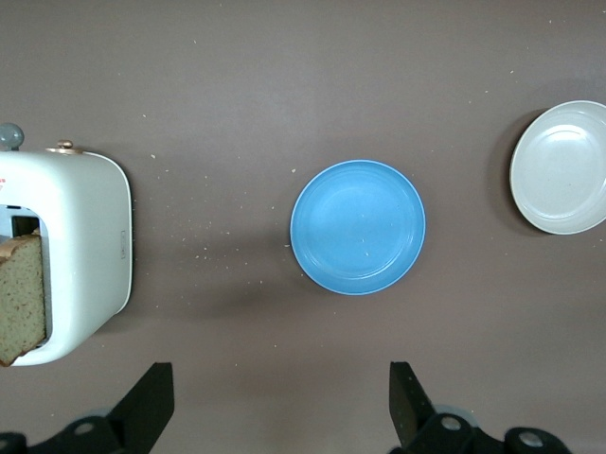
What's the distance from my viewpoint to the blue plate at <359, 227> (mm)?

548 millimeters.

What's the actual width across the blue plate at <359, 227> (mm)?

200 millimeters.

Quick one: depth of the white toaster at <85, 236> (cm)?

38.6 centimeters.

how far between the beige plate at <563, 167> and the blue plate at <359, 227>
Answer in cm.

32.9 centimeters.

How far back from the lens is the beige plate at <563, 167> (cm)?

55.7 centimeters.

